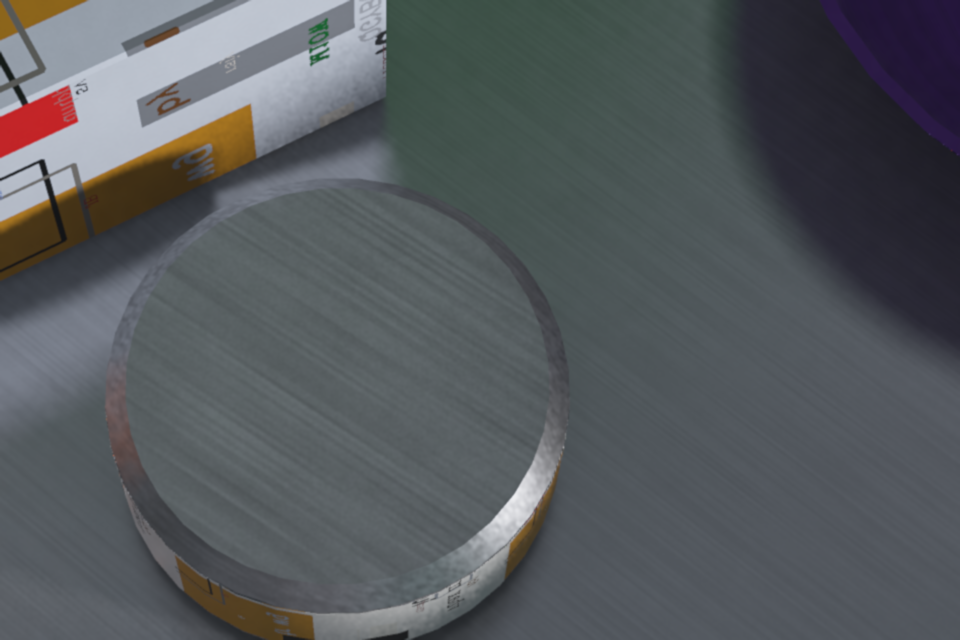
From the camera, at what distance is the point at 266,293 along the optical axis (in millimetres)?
457

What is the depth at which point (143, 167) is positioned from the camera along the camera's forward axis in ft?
1.58

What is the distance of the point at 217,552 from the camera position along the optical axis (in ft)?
1.44

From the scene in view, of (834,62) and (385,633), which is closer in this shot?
(385,633)

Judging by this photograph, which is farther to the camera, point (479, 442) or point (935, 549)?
point (935, 549)

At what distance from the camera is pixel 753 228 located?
50.4 cm

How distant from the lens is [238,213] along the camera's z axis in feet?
1.52

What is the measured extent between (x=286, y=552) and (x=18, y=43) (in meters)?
0.10

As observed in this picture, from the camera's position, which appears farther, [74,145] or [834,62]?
[834,62]

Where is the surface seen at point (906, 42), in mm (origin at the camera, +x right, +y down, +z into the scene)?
(87, -56, 505)

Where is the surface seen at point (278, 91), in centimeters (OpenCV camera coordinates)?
(-3.9, -4.5, 48.4)

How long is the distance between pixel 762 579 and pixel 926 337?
61mm

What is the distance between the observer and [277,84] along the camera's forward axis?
1.580 feet

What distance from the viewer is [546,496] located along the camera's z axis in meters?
0.46

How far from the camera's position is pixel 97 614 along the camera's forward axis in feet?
1.54

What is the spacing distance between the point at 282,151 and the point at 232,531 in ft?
0.32

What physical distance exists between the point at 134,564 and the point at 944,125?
178 mm
